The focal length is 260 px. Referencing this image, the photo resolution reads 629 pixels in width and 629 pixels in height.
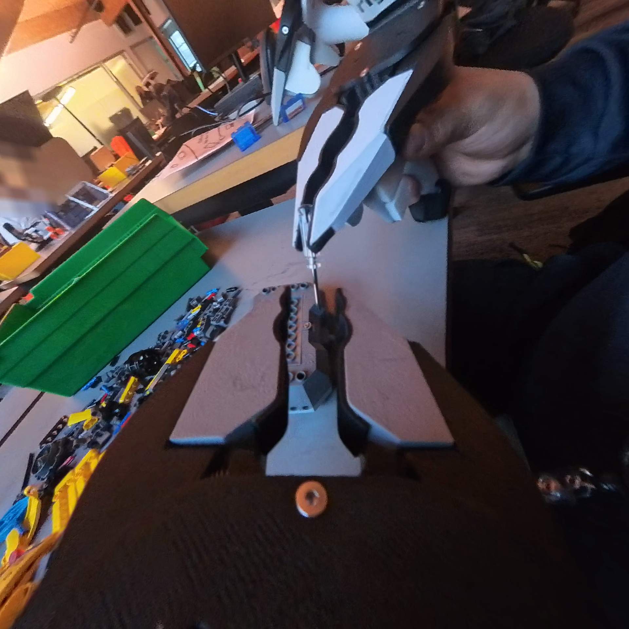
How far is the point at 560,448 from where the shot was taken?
0.404 ft

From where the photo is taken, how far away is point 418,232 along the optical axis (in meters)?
0.24

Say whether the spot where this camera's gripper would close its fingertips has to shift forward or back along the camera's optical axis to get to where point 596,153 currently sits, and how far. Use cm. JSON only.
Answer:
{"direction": "forward", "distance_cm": 4.5}

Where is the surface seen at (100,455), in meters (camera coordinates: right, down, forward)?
(-0.208, 0.136, 0.256)

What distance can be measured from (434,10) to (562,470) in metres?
0.23

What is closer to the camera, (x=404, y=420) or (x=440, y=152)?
(x=404, y=420)

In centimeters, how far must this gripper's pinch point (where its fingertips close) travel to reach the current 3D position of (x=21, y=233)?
232.9

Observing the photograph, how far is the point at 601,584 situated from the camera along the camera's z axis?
0.10 m

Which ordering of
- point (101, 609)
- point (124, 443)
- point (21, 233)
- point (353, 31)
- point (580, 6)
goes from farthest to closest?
point (580, 6) > point (21, 233) > point (353, 31) > point (124, 443) > point (101, 609)

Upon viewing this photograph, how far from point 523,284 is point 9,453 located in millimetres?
663

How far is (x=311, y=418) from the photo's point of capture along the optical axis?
7.10 inches

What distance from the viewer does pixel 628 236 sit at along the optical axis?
45.8 centimetres

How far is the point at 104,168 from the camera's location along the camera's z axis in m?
3.81

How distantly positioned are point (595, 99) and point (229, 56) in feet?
3.77

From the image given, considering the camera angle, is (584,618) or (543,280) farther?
(543,280)

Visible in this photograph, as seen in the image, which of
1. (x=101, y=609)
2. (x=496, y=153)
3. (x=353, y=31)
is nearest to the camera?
(x=101, y=609)

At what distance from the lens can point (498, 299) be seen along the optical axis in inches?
10.25

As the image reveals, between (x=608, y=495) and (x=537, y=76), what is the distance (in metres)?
0.25

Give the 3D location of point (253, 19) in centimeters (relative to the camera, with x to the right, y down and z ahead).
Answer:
(-21.5, -103.3, 92.3)

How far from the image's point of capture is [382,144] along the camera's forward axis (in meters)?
0.13

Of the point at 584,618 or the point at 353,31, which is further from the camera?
the point at 353,31

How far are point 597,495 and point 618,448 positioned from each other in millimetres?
20

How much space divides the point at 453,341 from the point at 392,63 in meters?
0.22

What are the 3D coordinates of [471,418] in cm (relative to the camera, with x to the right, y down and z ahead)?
(4.1, 2.7, 6.9)

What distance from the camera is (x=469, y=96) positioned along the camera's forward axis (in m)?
0.16

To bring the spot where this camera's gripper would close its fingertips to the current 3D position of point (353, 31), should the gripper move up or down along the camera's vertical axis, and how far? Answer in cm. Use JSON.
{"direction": "up", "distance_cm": 34.3}

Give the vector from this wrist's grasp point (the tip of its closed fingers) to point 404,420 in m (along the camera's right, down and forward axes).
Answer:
(0.024, 0.042, -0.084)
